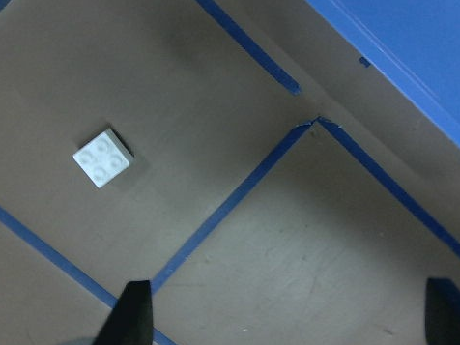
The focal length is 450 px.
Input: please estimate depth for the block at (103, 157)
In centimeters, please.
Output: 35.7
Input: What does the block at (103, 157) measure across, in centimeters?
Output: 3.7
